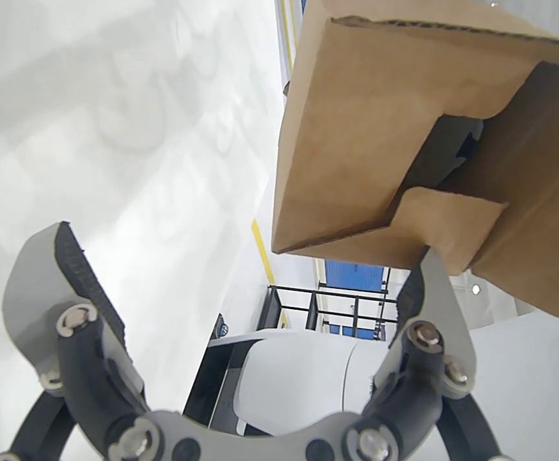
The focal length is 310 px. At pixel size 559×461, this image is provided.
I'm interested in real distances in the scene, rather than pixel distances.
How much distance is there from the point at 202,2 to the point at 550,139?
32.9 cm

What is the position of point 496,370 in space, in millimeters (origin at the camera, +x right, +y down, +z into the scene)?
(262, 169, 379)

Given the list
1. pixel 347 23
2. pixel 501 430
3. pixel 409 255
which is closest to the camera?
pixel 347 23

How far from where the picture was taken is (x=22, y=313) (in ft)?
0.236

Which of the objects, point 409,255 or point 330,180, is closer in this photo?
point 330,180

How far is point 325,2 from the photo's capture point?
74mm

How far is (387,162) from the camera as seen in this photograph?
0.312 feet

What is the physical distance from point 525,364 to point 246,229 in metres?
0.395

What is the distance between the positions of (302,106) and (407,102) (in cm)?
2.7

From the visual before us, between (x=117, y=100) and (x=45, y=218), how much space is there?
0.095 meters

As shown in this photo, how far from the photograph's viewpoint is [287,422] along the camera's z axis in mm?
462

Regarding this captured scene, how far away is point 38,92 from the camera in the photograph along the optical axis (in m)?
0.149

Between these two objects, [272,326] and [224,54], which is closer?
[224,54]

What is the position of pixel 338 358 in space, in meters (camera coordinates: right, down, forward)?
(0.092, 0.201, 0.492)

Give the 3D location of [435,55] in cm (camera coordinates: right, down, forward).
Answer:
(3.5, -4.0, 7.2)

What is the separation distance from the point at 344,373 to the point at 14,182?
464mm

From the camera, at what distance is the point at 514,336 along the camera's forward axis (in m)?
0.397

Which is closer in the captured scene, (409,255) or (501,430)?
(409,255)

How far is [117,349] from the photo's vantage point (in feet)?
0.259

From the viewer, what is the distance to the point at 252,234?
223.0cm

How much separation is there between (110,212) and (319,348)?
422 mm

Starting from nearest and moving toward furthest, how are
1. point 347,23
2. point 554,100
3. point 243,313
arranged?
point 347,23 → point 554,100 → point 243,313

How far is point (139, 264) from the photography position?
0.791 ft
